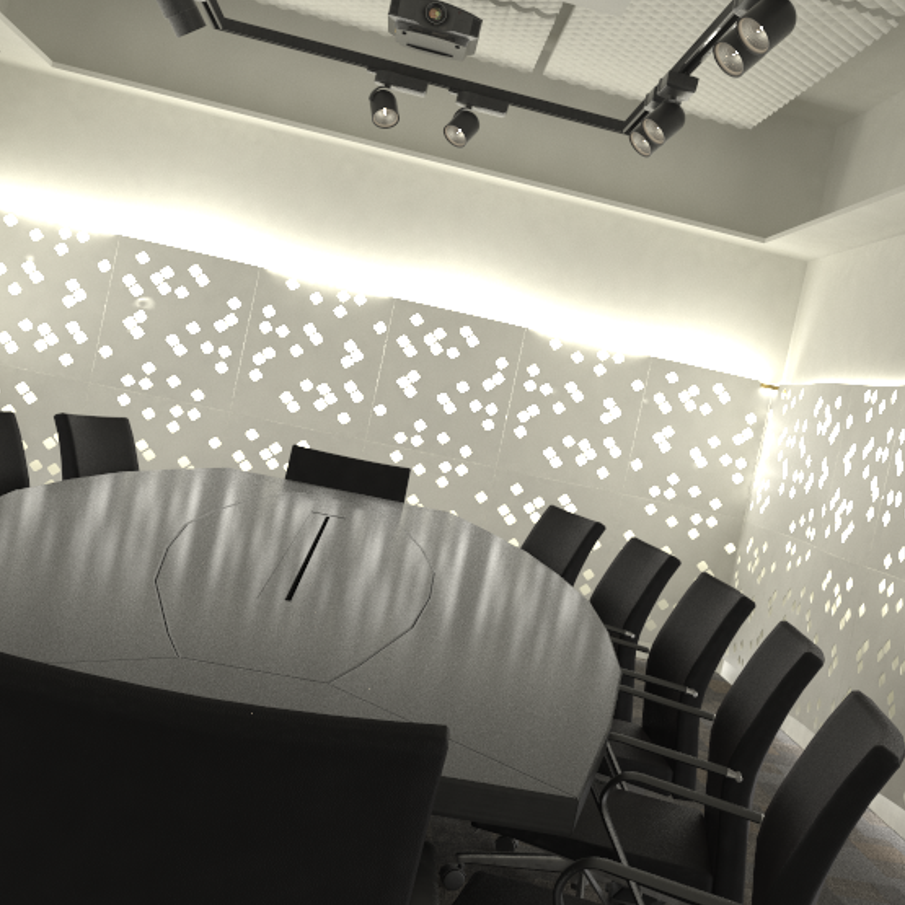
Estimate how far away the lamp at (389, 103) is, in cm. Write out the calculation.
Opposite edges: (388, 70), (388, 129)
Physical size ~ 20.1 cm
Size in the image = 129 - 70 = 59 px
Focal length ~ 1450 px
Depth = focal length * physical size / size in the image = 1450 * 20.1 / 59 = 494.0 cm
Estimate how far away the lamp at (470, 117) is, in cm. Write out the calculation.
Opposite edges: (476, 93), (457, 148)
Physical size ~ 20.1 cm
Size in the image = sqrt((476 - 457)**2 + (148 - 93)**2) = 58 px
Depth = focal length * physical size / size in the image = 1450 * 20.1 / 58 = 502.5 cm
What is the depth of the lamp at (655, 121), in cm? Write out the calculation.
Opposite edges: (631, 145), (677, 100)
Physical size ~ 19.6 cm
Size in the image = sqrt((677 - 631)**2 + (145 - 100)**2) = 64 px
Depth = focal length * physical size / size in the image = 1450 * 19.6 / 64 = 444.1 cm
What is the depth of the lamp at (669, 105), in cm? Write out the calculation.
Opposite edges: (681, 71), (653, 145)
Physical size ~ 23.0 cm
Size in the image = sqrt((681 - 653)**2 + (145 - 71)**2) = 79 px
Depth = focal length * physical size / size in the image = 1450 * 23.0 / 79 = 422.2 cm
